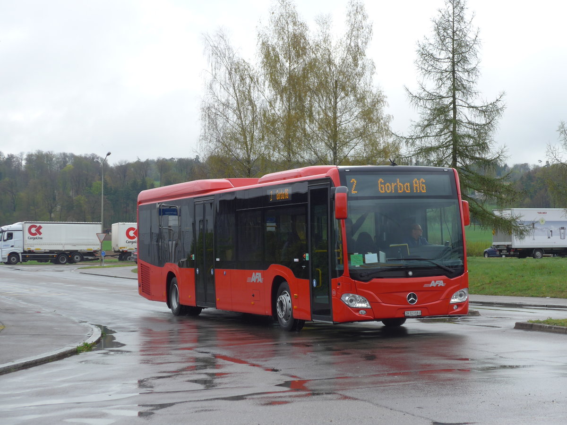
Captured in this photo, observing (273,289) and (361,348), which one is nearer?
(361,348)

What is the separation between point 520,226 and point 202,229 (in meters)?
23.3

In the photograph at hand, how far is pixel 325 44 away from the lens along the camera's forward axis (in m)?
42.8

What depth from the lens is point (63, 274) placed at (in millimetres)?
48156

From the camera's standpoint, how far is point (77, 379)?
938 centimetres

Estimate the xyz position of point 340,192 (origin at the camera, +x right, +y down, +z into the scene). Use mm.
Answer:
(958, -327, 12422)

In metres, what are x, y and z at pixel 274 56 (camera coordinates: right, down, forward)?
(-0.51, -9.08, 43.41)

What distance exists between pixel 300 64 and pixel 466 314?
1235 inches

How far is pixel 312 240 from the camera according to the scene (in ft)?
44.2

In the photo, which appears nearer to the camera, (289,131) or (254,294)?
(254,294)

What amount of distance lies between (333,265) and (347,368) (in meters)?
3.44

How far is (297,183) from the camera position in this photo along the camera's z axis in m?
14.2

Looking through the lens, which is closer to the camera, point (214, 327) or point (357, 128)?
point (214, 327)

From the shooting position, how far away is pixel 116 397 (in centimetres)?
797

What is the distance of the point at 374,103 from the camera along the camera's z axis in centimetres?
4172

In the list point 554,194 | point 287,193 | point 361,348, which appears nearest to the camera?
point 361,348

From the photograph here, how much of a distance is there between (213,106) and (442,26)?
15232mm

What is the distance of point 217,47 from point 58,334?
116 ft

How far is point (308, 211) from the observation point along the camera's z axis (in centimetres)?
1372

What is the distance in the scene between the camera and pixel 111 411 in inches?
283

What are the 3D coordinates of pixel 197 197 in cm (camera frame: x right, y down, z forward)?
(-213, -38, 1848)

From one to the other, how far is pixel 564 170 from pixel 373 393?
32.6 m

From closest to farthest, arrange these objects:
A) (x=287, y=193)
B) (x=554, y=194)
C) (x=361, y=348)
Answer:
1. (x=361, y=348)
2. (x=287, y=193)
3. (x=554, y=194)
